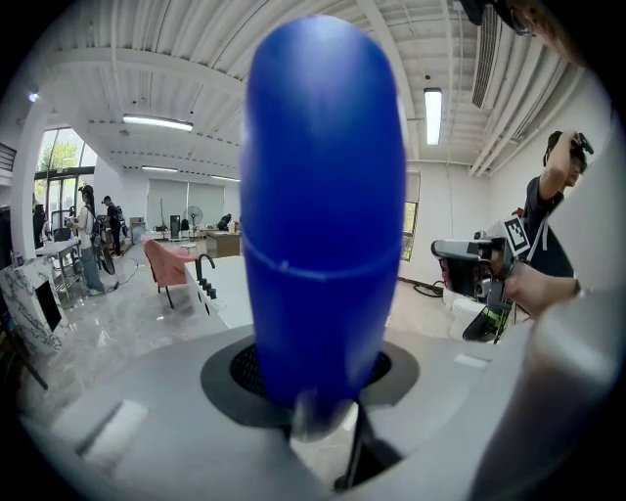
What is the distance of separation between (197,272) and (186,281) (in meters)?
0.789

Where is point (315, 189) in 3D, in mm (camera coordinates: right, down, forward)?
(2, -16, 39)

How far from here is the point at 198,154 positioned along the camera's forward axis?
324.1cm

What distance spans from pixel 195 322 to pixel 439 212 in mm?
4676

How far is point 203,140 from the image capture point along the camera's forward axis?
8.308 feet

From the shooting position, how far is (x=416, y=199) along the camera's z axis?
302.5 cm

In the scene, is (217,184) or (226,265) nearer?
(226,265)

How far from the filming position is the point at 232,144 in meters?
2.997

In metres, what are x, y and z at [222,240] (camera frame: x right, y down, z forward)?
(-1.658, -0.151, 2.554)

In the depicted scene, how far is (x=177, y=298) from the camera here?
1.573 metres

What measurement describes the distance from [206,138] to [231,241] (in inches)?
99.38

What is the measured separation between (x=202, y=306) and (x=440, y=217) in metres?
4.292

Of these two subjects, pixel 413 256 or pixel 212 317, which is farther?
pixel 413 256

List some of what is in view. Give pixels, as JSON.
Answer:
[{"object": "blue bottle", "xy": [323, 216]}, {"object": "white bathtub", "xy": [223, 287]}]

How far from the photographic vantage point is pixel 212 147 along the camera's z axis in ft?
9.834

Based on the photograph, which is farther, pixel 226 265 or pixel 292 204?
pixel 226 265

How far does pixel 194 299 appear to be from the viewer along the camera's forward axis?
1.295m

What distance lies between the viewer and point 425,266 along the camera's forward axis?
289.2cm
